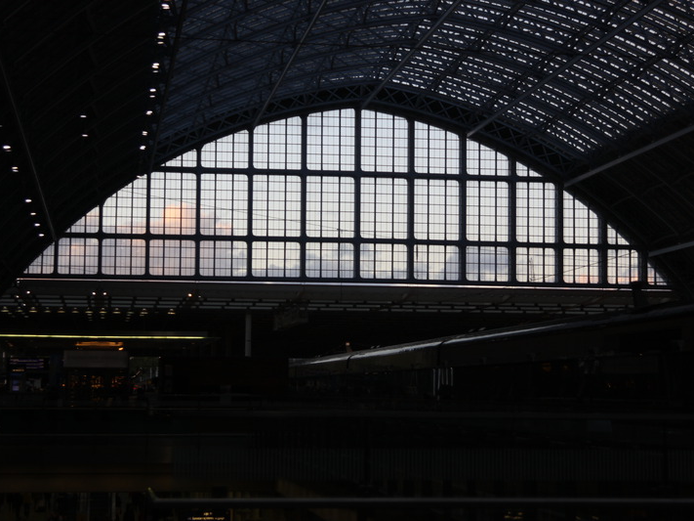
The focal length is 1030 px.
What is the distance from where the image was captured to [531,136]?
231 ft

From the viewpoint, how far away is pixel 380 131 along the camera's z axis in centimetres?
6960

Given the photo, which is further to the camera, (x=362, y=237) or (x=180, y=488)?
(x=362, y=237)

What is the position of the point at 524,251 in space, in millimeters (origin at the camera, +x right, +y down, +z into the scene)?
(12088, -598, 69704)

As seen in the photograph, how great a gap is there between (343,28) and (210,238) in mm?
18922

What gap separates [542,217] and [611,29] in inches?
833

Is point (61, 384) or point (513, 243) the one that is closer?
point (61, 384)

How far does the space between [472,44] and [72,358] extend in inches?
1147

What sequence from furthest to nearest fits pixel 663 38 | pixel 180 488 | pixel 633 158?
pixel 633 158, pixel 663 38, pixel 180 488

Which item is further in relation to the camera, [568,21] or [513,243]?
[513,243]

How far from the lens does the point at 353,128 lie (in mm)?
69188

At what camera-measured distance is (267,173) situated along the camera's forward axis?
67.9 meters

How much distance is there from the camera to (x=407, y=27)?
59267 millimetres

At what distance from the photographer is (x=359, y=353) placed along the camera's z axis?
54.8 metres

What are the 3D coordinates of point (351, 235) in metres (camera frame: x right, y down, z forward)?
(0.33, -1.69, 68.32)

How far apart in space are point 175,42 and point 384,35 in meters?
28.3

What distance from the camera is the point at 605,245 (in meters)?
70.8

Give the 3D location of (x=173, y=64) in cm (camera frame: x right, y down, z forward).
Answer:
(-633, -715, 3750)

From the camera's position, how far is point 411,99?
232 ft

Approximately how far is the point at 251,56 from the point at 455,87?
17.6m

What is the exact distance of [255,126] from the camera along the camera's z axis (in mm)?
68034

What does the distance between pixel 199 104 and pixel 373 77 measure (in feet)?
40.7

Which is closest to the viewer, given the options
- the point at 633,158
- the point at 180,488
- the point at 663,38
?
the point at 180,488
